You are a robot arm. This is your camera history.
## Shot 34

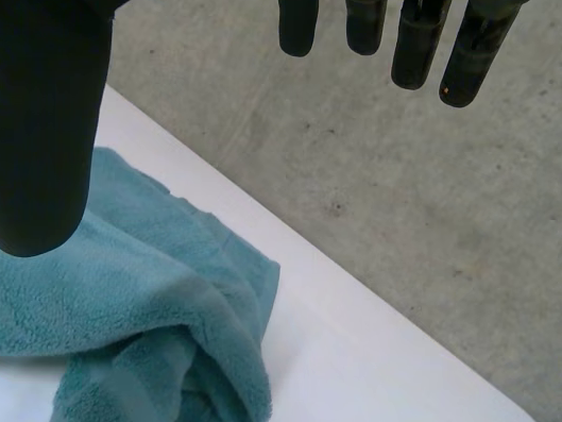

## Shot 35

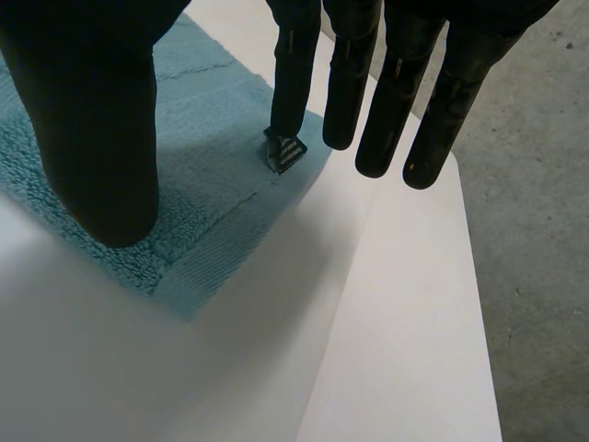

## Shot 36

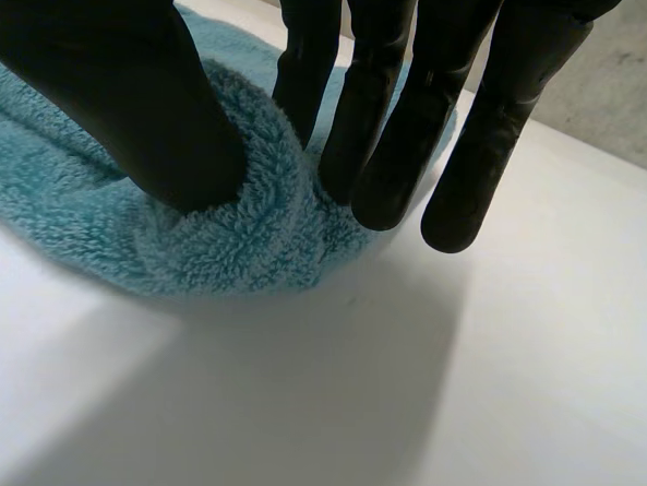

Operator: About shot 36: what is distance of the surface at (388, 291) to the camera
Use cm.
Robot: 32.0 centimeters.
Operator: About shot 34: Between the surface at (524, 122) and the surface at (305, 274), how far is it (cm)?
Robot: 36.6 centimeters.
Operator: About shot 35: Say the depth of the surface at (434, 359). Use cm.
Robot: 21.9 centimeters.
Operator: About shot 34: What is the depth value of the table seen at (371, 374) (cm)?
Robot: 54.1 centimeters.
